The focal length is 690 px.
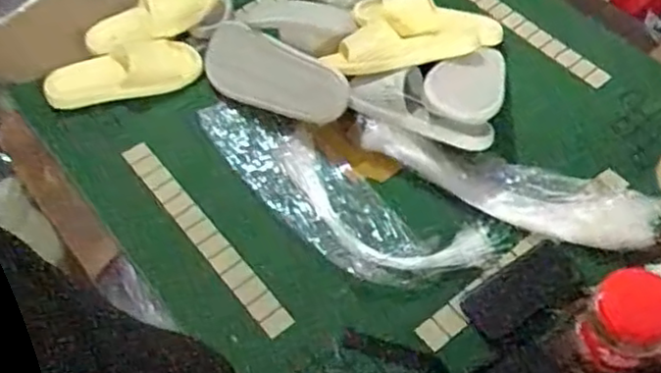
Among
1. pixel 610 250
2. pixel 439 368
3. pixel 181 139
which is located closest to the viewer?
pixel 439 368

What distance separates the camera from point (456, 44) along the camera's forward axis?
3.478 ft

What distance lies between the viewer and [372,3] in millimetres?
1109

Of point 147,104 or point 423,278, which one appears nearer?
point 423,278

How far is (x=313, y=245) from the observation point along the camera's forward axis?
0.95 metres

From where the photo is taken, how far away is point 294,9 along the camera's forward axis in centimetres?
111.8

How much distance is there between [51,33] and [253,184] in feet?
1.42

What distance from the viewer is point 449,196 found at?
39.00 inches

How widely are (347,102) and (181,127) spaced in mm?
258

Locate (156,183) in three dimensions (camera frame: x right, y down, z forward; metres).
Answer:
(-0.255, -0.005, 1.017)

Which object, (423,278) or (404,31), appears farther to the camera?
(404,31)

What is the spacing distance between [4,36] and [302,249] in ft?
2.02

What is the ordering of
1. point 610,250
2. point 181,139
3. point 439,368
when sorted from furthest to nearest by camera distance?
point 181,139, point 610,250, point 439,368

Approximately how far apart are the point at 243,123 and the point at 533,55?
49.0cm

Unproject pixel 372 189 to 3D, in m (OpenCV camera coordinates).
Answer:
(0.061, 0.005, 1.008)

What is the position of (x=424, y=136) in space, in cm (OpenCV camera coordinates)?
(13.5, -7.2, 100.3)

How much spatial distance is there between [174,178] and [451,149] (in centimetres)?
40.5

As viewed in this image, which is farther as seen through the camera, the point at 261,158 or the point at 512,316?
the point at 261,158

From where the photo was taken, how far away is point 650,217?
0.93 metres

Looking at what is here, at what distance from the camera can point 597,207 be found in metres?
0.93

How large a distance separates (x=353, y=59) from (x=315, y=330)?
0.42 meters

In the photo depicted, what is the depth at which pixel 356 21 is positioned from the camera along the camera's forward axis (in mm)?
1056

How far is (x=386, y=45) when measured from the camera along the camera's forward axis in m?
1.07
